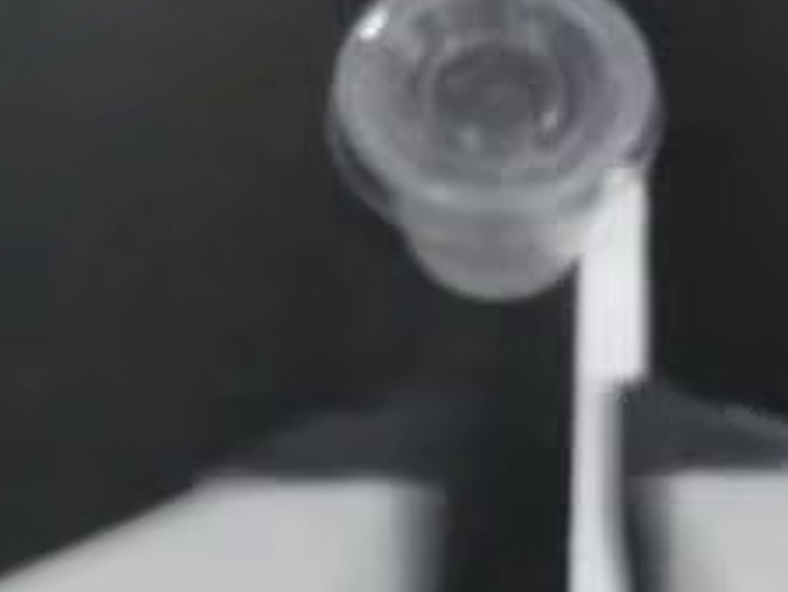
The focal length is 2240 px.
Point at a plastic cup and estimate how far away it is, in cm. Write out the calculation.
Pixel: (495, 110)
Endpoints: (357, 20), (608, 199)
Span in pixels = √((608 − 357)² + (199 − 20)²) = 308 px
Real span ≈ 4.0 cm
Distance = focal length × real span ÷ span in pixels = 2240 × 4.0 ÷ 308 = 29.1 cm
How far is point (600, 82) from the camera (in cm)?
29.1
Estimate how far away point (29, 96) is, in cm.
33.5
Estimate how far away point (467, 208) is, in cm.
28.7
